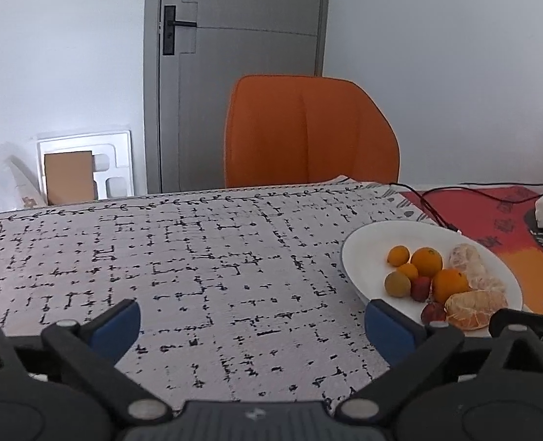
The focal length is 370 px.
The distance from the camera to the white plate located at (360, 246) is 39.0 cm.
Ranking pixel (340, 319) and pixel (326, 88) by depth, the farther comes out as pixel (326, 88).
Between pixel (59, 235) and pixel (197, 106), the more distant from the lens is pixel (197, 106).
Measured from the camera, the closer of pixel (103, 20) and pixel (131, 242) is pixel (131, 242).
